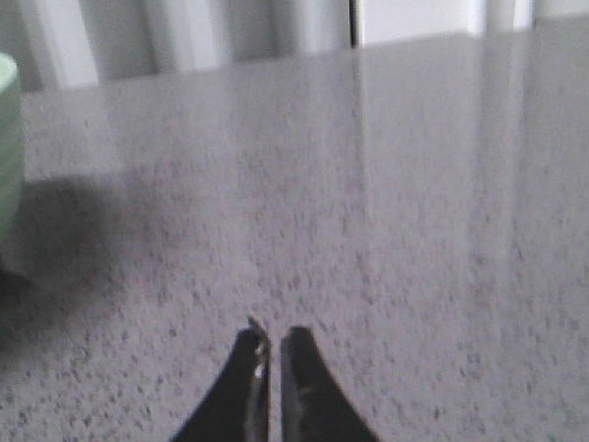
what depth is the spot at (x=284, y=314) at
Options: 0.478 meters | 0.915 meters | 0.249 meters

0.249 meters

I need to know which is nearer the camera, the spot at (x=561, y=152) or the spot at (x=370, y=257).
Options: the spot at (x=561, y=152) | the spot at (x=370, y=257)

the spot at (x=370, y=257)

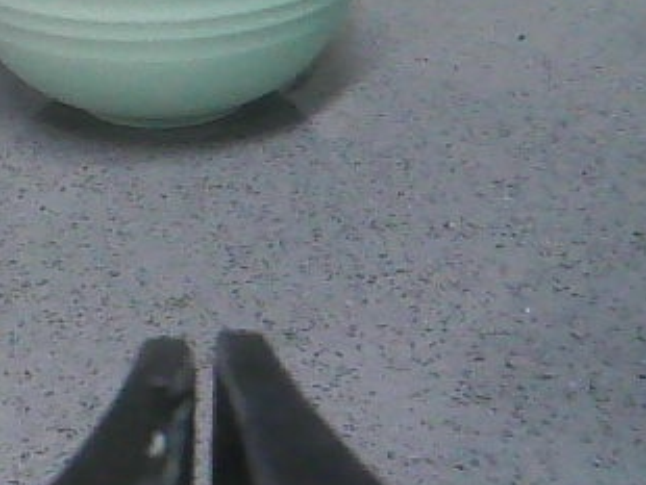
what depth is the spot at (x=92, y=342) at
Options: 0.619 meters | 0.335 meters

0.335 meters

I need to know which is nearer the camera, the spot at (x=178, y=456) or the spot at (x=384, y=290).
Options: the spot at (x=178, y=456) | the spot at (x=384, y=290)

the spot at (x=178, y=456)

